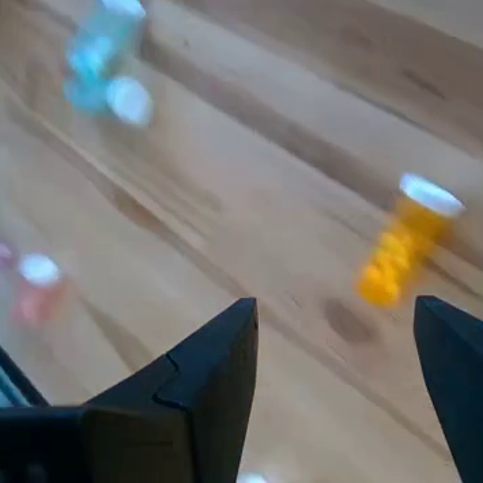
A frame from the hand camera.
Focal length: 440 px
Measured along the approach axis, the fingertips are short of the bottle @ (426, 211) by 108 mm.
